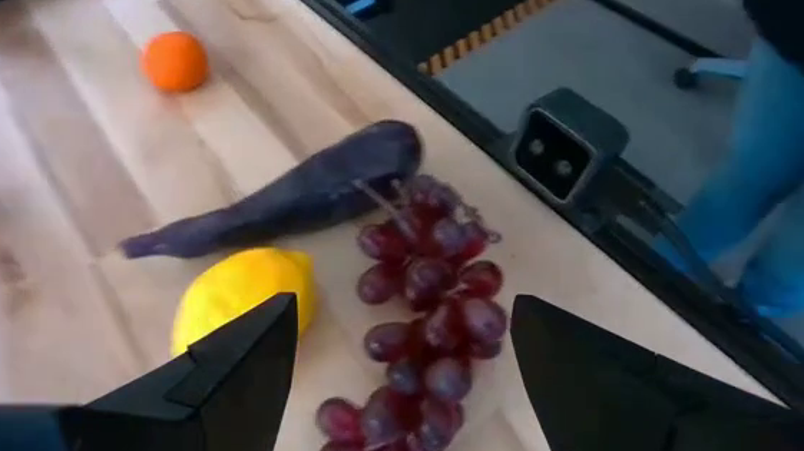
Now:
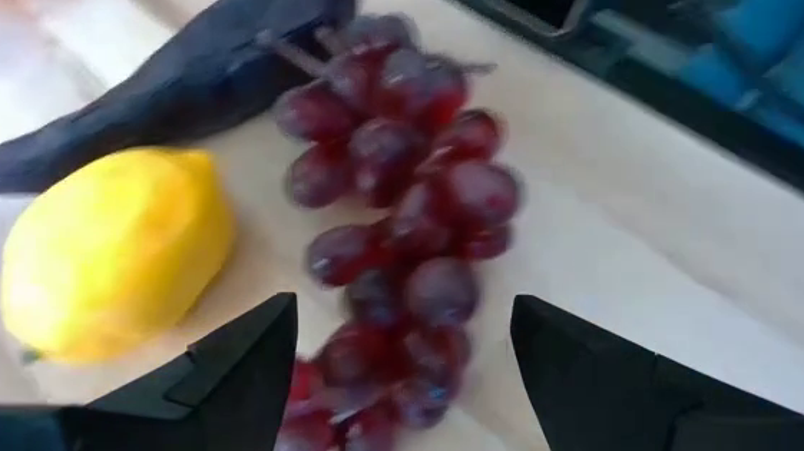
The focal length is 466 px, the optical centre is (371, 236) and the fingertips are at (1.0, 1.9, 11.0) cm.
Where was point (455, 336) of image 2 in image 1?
[453, 408]
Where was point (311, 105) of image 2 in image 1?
[382, 238]
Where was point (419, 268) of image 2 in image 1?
[436, 361]
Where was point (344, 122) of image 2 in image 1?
[402, 252]
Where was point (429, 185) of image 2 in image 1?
[450, 308]
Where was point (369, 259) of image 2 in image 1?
[405, 350]
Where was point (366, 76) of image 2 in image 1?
[421, 226]
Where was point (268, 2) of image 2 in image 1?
[363, 156]
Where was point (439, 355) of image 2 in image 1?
[440, 418]
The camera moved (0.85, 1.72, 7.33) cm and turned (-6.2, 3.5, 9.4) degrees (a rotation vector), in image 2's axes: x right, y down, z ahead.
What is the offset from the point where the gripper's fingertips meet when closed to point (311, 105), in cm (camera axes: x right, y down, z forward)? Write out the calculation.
Same point in image 1: (382, 238)
Lens distortion: small
Corrected for the turn = (382, 238) rotated by (6.2, -3.5, -9.4) degrees = (350, 188)
Disparity in y = 188 - 105 = 83 px
Pixels from centre = 188 - 236 = -48 px
Depth = (focal length · move down - pixels from centre · move ahead) / disparity = (466 · 1.72 - (-48) · 7.33) / 83 = (801.52 - (-351.84)) / 83 = 1153.36 / 83 = 13.9 cm
Right of the camera = (x - centre x) · depth / focal length = (311 - 371) · 13.9 / 466 = -1.8 cm
Down from the camera = (y - centre y) · depth / focal length = (105 - 236) · 13.9 / 466 = -3.9 cm
From the fingertips = (right, down, depth) - fingertips = (-1.8, -3.9, 13.9) - (1.0, 1.9, 11.0) = (-2.8, -5.8, 2.9) cm
Is that point where the fingertips would close? no
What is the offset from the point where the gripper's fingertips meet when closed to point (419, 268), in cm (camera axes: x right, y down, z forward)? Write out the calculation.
Same point in image 1: (436, 361)
Lens distortion: small
Corrected for the turn = (436, 361) rotated by (6.2, -3.5, -9.4) degrees = (421, 298)
Disparity in y = 298 - 268 = 30 px
Pixels from centre = 298 - 236 = 62 px
Depth = (focal length · move down - pixels from centre · move ahead) / disparity = (466 · 1.72 - 62 · 7.33) / 30 = (801.52 - 454.46) / 30 = 347.06 / 30 = 11.6 cm
Right of the camera = (x - centre x) · depth / focal length = (419 - 371) · 11.6 / 466 = 1.2 cm
Down from the camera = (y - centre y) · depth / focal length = (268 - 236) · 11.6 / 466 = 0.8 cm
From the fingertips = (right, down, depth) - fingertips = (1.2, 0.8, 11.6) - (1.0, 1.9, 11.0) = (0.2, -1.1, 0.6) cm
Is that point where the fingertips would close? maybe
